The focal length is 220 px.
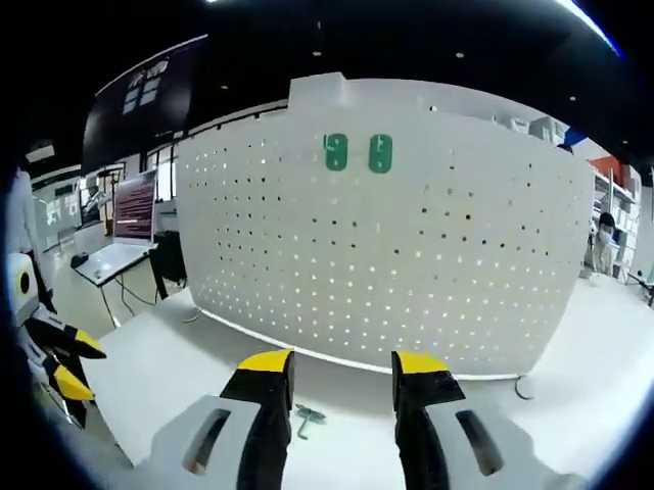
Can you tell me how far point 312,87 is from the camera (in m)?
2.262

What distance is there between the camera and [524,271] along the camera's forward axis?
0.198 meters

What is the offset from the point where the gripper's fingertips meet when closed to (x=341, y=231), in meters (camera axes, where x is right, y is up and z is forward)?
(-0.009, 0.079, 0.128)

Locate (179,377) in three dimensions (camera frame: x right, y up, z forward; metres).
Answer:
(-0.259, -0.204, 0.232)

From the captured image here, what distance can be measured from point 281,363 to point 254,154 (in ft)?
0.878

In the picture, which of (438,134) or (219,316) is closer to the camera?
(438,134)

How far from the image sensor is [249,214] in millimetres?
291

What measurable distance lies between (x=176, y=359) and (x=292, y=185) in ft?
1.177

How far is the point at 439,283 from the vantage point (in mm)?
238

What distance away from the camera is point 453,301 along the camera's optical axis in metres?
0.239

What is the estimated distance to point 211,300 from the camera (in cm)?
38.4

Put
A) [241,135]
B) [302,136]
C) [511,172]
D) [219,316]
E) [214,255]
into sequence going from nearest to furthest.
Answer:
[511,172] < [302,136] < [241,135] < [214,255] < [219,316]

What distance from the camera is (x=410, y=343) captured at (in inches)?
10.83

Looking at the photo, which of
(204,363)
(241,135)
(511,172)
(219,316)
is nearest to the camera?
(511,172)

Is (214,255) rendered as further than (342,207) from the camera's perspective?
Yes

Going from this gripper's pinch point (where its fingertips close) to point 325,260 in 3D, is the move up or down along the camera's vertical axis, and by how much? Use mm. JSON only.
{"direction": "up", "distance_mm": 43}

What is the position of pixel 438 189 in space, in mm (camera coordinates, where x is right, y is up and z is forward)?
(106, 66, 208)

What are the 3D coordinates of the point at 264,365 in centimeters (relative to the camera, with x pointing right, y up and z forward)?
(-3.3, -5.0, 8.0)

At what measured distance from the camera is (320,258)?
275mm

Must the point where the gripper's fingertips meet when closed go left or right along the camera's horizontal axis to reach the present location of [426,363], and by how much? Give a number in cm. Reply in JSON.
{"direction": "right", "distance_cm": 2.8}

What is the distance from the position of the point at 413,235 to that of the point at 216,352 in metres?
0.368

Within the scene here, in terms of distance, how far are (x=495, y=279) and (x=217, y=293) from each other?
458mm

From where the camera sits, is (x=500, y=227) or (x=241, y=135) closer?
(x=500, y=227)

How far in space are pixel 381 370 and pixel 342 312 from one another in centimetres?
12.3

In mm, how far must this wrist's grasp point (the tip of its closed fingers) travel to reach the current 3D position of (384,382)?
221

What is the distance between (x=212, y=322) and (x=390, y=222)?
40.8 cm

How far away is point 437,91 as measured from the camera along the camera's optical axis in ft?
6.572
